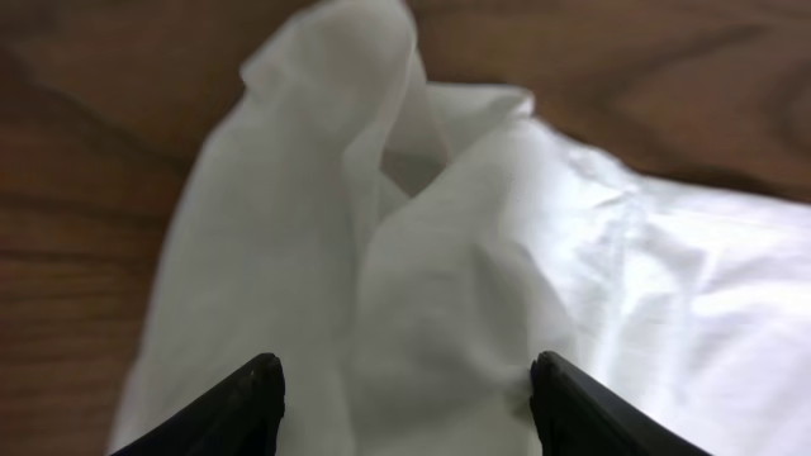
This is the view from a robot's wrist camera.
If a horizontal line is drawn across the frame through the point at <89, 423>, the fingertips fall above it.
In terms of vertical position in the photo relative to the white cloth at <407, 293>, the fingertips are further down.
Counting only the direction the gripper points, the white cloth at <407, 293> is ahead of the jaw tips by 3.5 cm.
